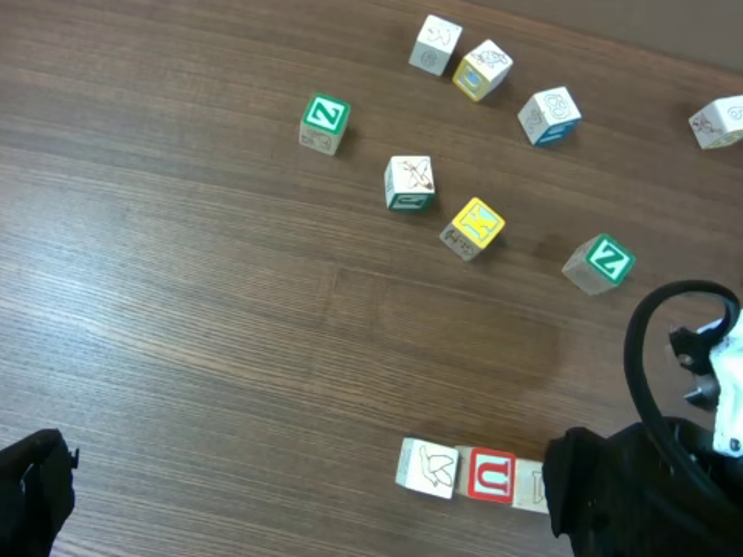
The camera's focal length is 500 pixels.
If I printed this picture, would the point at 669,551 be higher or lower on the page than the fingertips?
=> Lower.
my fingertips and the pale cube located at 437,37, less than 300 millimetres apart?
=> No.
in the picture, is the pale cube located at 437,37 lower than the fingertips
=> No.
